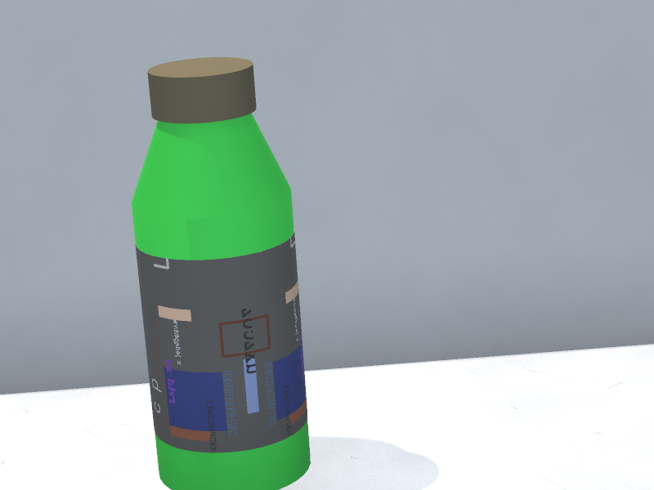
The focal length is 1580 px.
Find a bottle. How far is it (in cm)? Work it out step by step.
Location: (219, 286)
Opposite edges: (139, 281), (296, 269)
Apparent size = √((296 − 139)² + (281 − 269)²) = 157 px
True size ≈ 4.6 cm
Distance = focal length × true size / apparent size = 1580 × 4.6 / 157 = 46.3 cm
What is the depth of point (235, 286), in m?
0.444
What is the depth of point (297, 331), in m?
0.464
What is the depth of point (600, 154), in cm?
55.1
